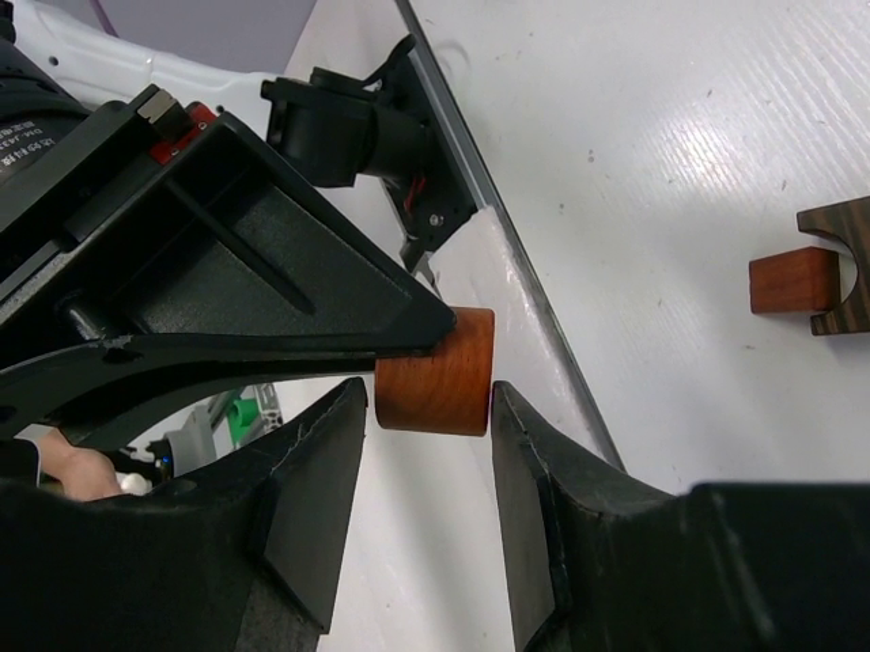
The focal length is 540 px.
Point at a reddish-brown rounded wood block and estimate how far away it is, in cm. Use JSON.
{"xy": [432, 370], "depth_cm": 13.9}
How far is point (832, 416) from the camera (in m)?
0.27
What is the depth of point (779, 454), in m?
0.29
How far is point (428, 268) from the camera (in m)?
0.51
